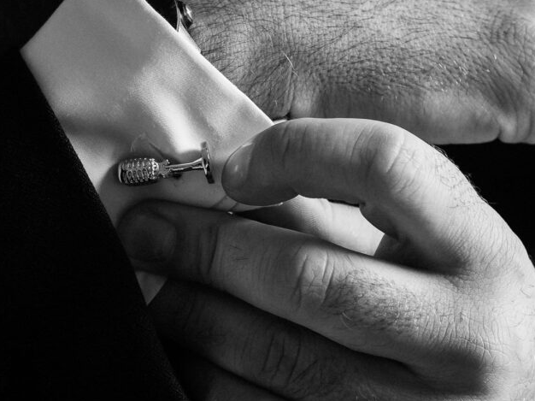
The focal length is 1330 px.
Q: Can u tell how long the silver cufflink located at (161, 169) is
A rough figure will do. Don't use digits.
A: three centimetres
